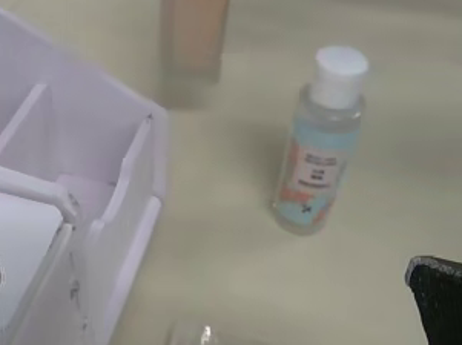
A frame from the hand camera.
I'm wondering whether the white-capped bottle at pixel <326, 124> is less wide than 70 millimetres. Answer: yes
